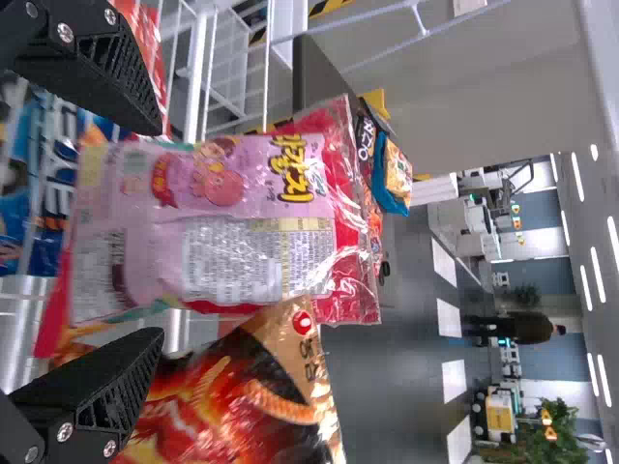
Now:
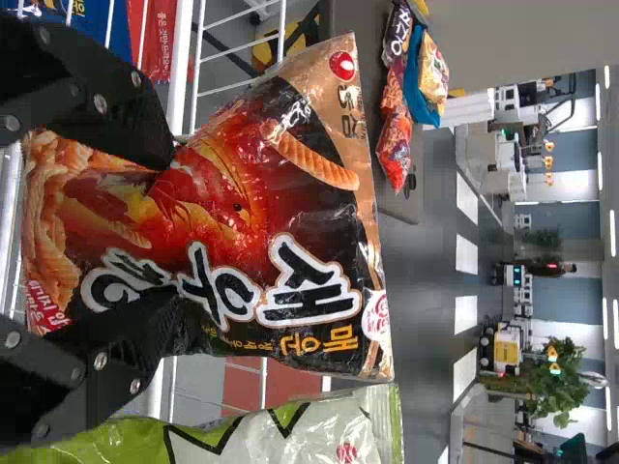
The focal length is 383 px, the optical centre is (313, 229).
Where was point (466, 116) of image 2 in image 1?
[434, 196]
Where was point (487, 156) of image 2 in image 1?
[459, 221]
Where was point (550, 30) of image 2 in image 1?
[496, 128]
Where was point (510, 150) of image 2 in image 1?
[479, 213]
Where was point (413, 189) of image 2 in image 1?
[388, 276]
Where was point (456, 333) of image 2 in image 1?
[446, 402]
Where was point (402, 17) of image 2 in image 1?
[366, 128]
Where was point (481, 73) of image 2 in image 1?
[442, 162]
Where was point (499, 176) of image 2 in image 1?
[472, 238]
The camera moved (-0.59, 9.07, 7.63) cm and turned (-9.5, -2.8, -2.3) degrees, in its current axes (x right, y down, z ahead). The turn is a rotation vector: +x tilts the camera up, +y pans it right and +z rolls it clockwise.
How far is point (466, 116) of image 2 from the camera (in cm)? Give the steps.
Same point in image 1: (434, 196)
Lens distortion: small
Corrected for the turn = (434, 196) rotated by (9.5, 2.8, 2.3) degrees = (461, 135)
Parallax in y = 135 - 116 = 19 px
Pixels from centre = 135 - 229 = -94 px
Depth = (focal length * move down - pixels from centre * move ahead) / parallax = (383 * 9.07 - (-94) * 7.63) / 19 = (3473.81 - (-717.22)) / 19 = 4191.03 / 19 = 220.6 cm
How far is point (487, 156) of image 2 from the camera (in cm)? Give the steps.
Same point in image 1: (459, 221)
Lens distortion: small
Corrected for the turn = (459, 221) rotated by (9.5, 2.8, 2.3) degrees = (485, 162)
Parallax in y = 162 - 156 = 6 px, too small to triangulate
Estimated depth ≈ 541.5 cm
